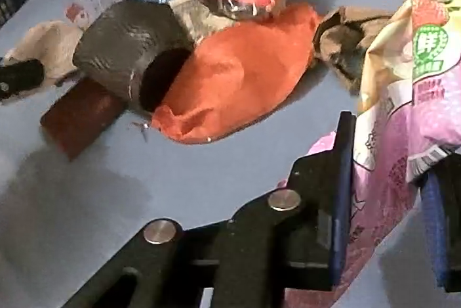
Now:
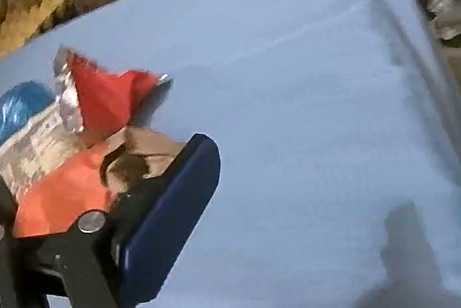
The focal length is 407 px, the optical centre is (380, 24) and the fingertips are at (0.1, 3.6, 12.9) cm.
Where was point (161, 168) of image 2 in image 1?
[377, 30]
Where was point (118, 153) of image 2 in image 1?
[334, 20]
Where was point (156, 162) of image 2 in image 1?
[372, 26]
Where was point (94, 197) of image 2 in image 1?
[287, 54]
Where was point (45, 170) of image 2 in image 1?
[219, 26]
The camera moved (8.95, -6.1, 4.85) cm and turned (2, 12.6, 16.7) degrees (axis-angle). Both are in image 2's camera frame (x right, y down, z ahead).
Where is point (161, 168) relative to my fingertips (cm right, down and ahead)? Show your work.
Same point in image 1: (377, 30)
Lens distortion: too large to triangulate
Depth by eye ≈ 20.6 cm
Right of the camera ≈ -13.1 cm
Down from the camera ≈ 8.6 cm
Offset = (right, down, depth) − fingertips = (-13.1, 8.6, 20.6) − (0.1, 3.6, 12.9) = (-13.2, 5.0, 7.7) cm
Is that point where the fingertips would close? no
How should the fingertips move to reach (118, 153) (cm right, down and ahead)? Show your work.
Same point in image 1: (334, 20)
Lens distortion: too large to triangulate
Depth by eye ≈ 19.6 cm
Right of the camera ≈ -15.6 cm
Down from the camera ≈ 7.7 cm
Offset = (right, down, depth) − fingertips = (-15.6, 7.7, 19.6) − (0.1, 3.6, 12.9) = (-15.7, 4.1, 6.7) cm
Is that point where the fingertips would close? no
